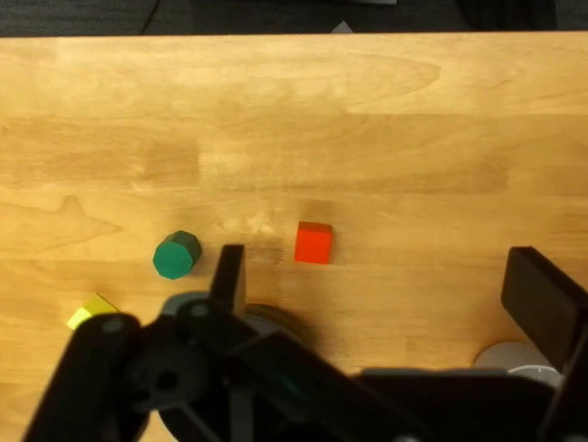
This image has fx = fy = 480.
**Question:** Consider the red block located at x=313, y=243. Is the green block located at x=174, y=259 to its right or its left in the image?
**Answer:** left

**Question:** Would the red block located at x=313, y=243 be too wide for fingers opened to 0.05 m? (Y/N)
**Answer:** N

